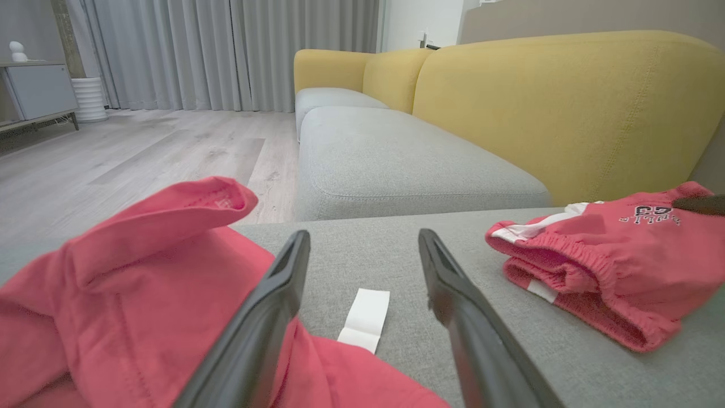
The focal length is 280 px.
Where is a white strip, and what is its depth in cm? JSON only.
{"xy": [365, 319], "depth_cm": 18.8}
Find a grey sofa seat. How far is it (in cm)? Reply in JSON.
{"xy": [566, 374], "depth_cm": 16.4}
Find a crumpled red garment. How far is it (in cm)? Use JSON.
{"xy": [130, 294], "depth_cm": 11.6}
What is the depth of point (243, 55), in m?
2.95
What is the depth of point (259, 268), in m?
0.17
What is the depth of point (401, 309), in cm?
20.4
